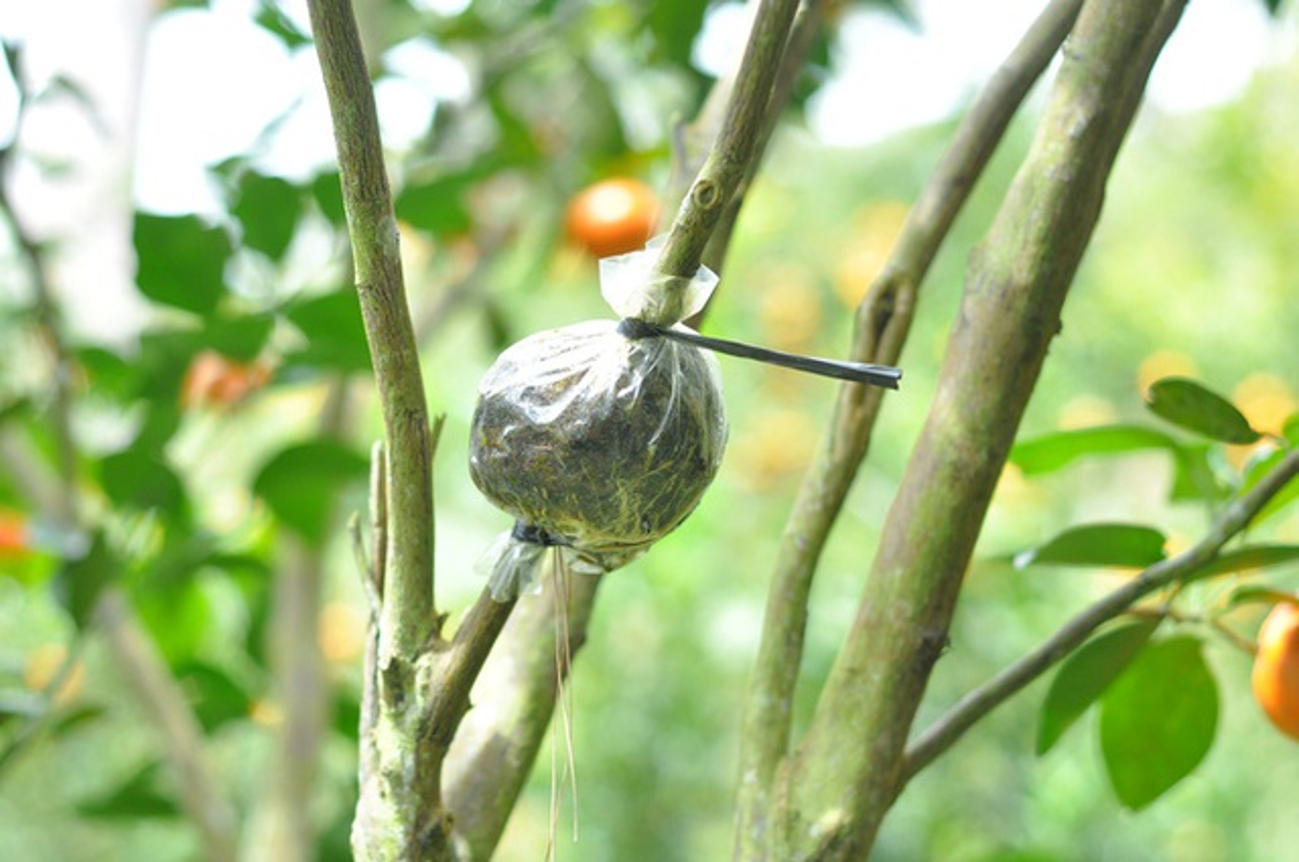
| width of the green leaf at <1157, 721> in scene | 4.5 cm |
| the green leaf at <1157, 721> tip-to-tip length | 6.9 cm |
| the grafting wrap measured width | 7.2 cm |
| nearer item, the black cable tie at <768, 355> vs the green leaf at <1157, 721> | the black cable tie |
